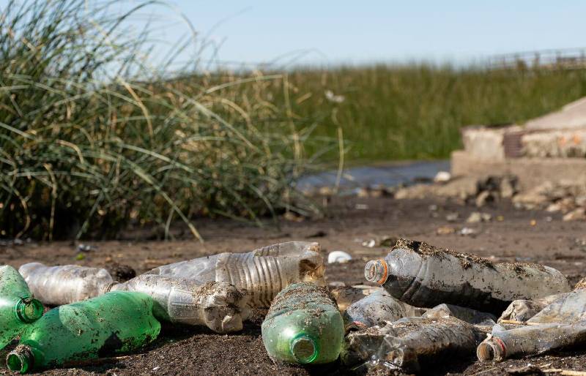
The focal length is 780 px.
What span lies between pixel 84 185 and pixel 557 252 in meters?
3.24

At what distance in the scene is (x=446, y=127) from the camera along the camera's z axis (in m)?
16.5

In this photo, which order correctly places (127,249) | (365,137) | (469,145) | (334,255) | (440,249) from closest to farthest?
(440,249) < (334,255) < (127,249) < (469,145) < (365,137)

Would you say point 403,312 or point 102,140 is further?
point 102,140

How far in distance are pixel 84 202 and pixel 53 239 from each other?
14.2 inches

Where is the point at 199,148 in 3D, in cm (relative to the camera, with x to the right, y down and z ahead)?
(-75, -32, 630)

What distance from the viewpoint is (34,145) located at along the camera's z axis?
536cm

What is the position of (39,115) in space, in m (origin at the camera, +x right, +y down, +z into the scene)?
(-1.74, -0.50, 5.36)

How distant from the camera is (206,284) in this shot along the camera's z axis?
2.72 metres

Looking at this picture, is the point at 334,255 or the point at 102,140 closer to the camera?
the point at 334,255

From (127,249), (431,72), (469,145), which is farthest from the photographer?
(431,72)

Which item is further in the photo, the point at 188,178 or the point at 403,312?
the point at 188,178

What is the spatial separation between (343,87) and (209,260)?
14.7 meters

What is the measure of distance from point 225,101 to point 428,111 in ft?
40.1

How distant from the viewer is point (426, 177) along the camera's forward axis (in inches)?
444

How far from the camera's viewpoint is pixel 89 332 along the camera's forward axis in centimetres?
252

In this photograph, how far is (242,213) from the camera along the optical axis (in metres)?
6.77

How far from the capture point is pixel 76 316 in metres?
2.52

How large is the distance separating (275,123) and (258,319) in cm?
441

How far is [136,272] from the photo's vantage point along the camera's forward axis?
157 inches

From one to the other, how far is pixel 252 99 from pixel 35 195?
7.77ft

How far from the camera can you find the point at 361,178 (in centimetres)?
1140

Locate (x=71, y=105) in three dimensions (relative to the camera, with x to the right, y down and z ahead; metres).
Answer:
(-1.59, -0.59, 5.60)
